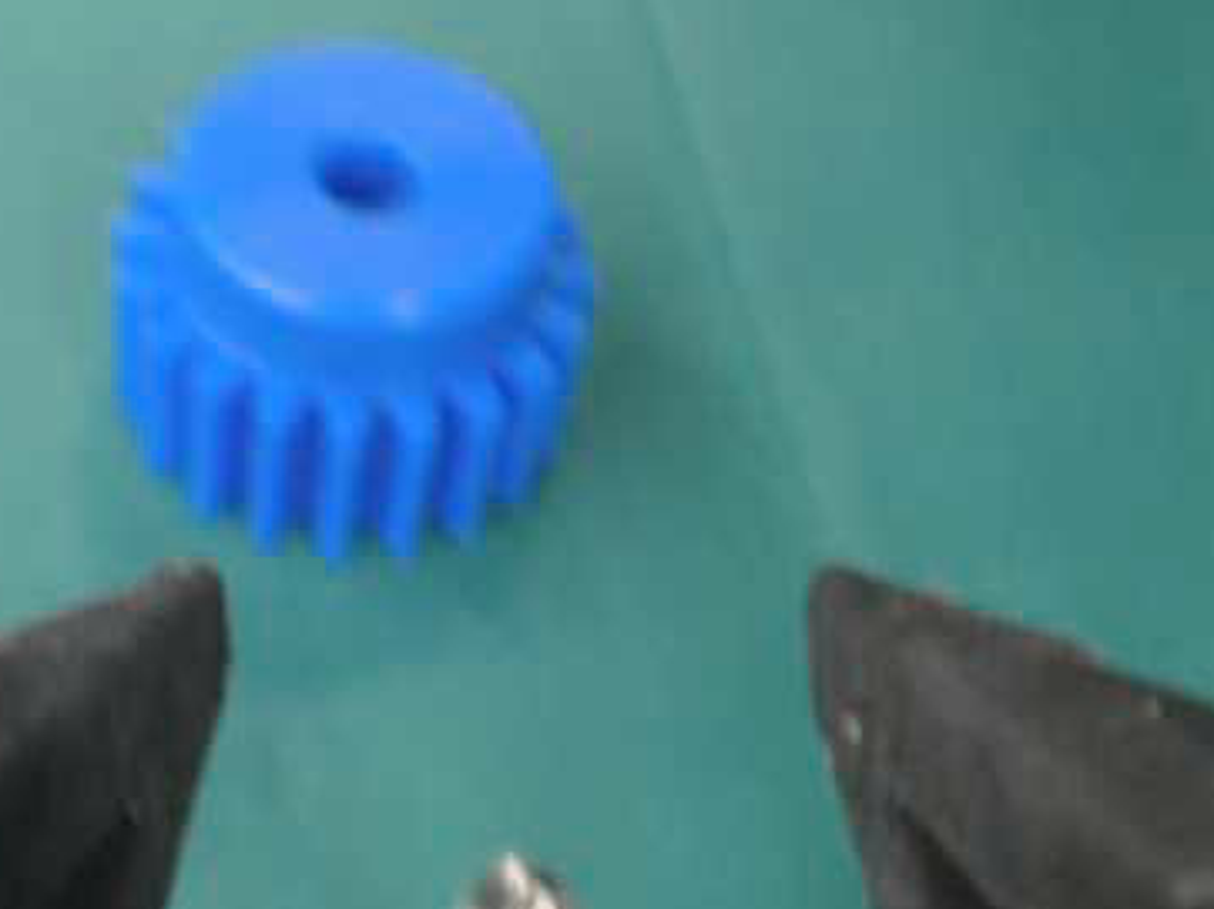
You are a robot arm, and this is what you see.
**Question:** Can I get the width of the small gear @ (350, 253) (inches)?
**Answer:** Approx. 2.5 in

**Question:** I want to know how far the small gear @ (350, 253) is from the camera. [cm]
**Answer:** Approx. 27.3 cm

